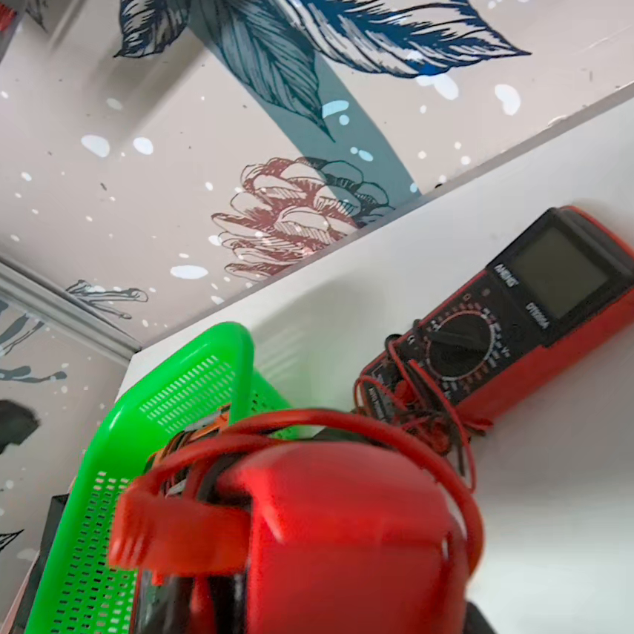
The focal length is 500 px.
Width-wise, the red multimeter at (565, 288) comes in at 8.2 cm.
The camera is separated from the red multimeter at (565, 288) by 29.3 cm.
